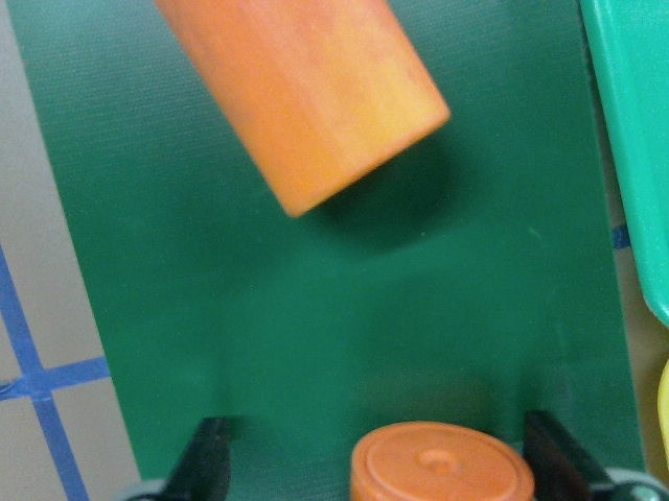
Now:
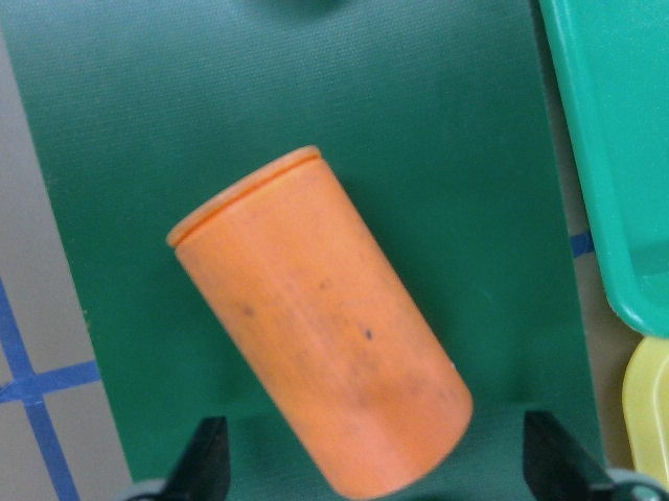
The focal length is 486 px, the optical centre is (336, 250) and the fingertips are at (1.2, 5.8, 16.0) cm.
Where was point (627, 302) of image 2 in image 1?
[666, 299]
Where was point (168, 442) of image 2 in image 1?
[172, 441]
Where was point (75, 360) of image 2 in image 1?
[85, 357]
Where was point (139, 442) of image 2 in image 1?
[146, 441]
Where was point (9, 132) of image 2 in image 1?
[18, 119]
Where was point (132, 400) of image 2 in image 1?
[140, 398]
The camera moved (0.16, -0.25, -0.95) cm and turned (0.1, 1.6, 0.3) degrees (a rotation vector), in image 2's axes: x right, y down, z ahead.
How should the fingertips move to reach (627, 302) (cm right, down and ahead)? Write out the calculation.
In image 1: (666, 299)
Lens distortion: small
With the camera's turn undone = (666, 299) rotated by (-0.1, -1.6, -0.3) degrees = (647, 297)
Shift in x = 647 - 627 = 20 px
Pixels from centre = 647 - 336 = 311 px
Depth = (focal length * move right - pixels from centre * move ahead) / shift = (486 * 0.16 - 311 * (-0.95)) / 20 = (77.76 - (-295.45)) / 20 = 373.21 / 20 = 18.7 cm
Right of the camera = (x - centre x) * depth / focal length = (627 - 336) * 18.7 / 486 = 11.2 cm
Down from the camera = (y - centre y) * depth / focal length = (302 - 250) * 18.7 / 486 = 2.0 cm
From the fingertips = (right, down, depth) - fingertips = (11.2, 2.0, 18.7) - (1.2, 5.8, 16.0) = (10.0, -3.8, 2.7) cm
Between the fingers? no
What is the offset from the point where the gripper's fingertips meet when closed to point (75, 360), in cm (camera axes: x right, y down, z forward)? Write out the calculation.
In image 1: (85, 357)
Lens distortion: small
With the camera's turn undone = (85, 357) rotated by (-0.1, -1.6, -0.3) degrees = (68, 361)
Shift in x = 68 - 75 = -7 px, too small to triangulate
Estimated depth ~ 22.2 cm
Right of the camera = (x - centre x) * depth / focal length = (75 - 336) * 22.2 / 486 = -11.9 cm
Down from the camera = (y - centre y) * depth / focal length = (360 - 250) * 22.2 / 486 = 5.0 cm
From the fingertips = (right, down, depth) - fingertips = (-11.9, 5.0, 22.2) - (1.2, 5.8, 16.0) = (-13.1, -0.8, 6.2) cm
Between the fingers? no
